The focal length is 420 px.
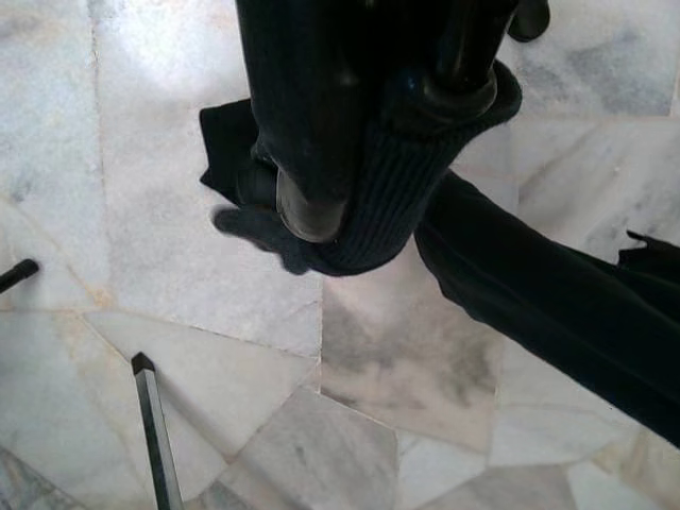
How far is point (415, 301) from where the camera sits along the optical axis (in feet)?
2.228

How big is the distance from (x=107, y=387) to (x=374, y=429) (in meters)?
0.441

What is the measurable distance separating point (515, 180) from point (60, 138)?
2.198ft

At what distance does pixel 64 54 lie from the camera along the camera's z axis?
571 mm

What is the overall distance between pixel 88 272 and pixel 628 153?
85.6 cm

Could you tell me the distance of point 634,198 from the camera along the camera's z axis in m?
0.690

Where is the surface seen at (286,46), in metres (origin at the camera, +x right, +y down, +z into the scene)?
(-0.009, -0.036, 0.071)

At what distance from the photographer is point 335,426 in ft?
2.363

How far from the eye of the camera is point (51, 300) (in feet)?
2.081

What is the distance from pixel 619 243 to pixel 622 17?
34.3 centimetres

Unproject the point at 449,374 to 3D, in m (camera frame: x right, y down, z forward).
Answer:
(0.188, 0.189, 0.716)

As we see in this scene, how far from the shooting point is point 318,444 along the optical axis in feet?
2.382

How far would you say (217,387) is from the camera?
0.685m

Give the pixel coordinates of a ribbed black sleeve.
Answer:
(395, 191)

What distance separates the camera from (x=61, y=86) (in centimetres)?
57.9

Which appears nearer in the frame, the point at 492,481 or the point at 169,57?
the point at 169,57
